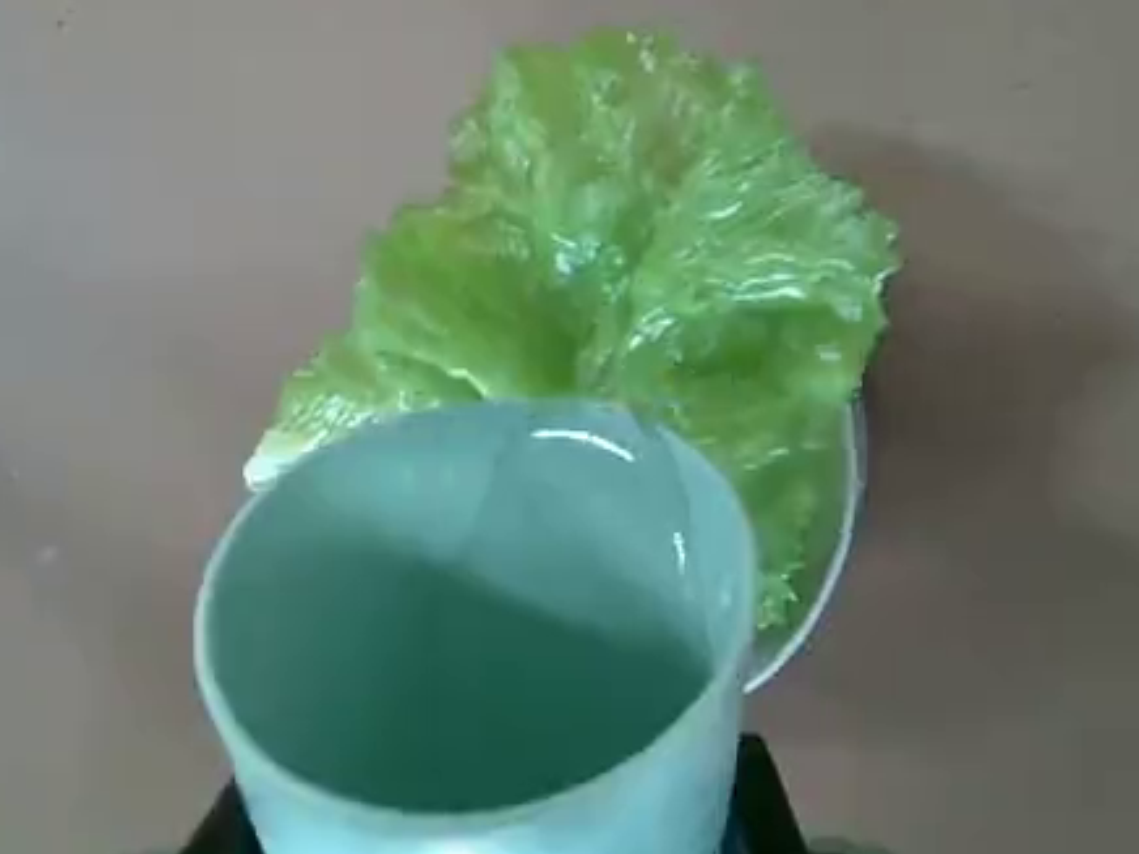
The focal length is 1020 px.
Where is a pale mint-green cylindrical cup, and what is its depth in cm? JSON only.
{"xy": [479, 617], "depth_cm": 15.7}
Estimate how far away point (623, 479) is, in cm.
13.9
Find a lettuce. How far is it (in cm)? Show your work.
Pixel: (636, 238)
Edges: (375, 238), (864, 372)
Size in the image = sqrt((864 - 375)^2 + (372 - 238)^2) = 507 px
True size ≈ 10.5 cm
Depth = focal length * true size / size in the image = 1020 * 10.5 / 507 = 21.1 cm
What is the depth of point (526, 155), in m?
0.21
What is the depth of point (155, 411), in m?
0.39
